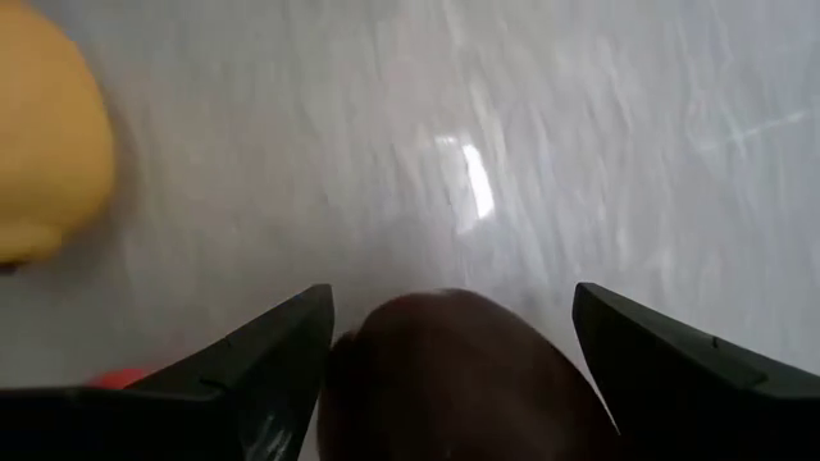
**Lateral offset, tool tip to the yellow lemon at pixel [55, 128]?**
That's 0.096 m left.

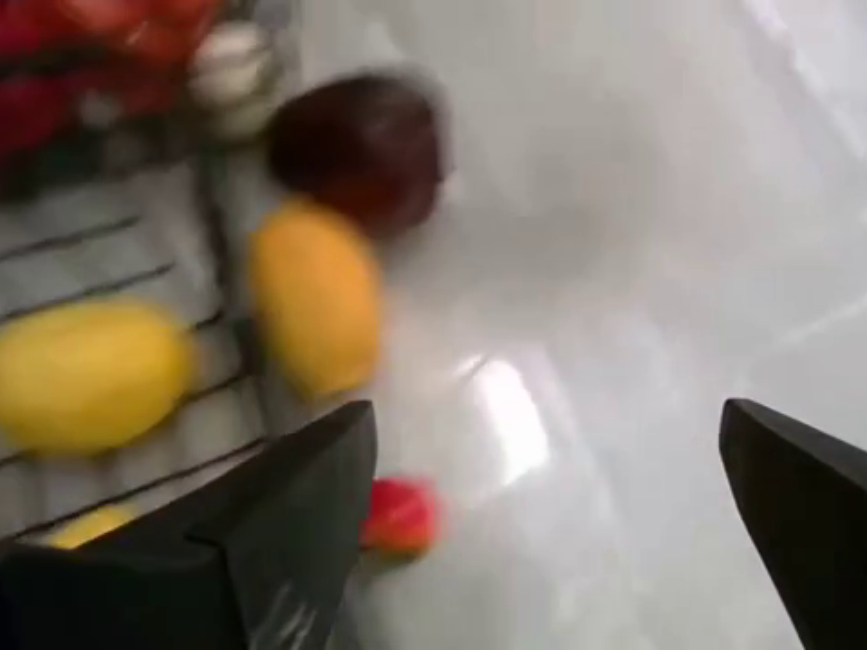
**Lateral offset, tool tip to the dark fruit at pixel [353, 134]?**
That's 0.068 m left.

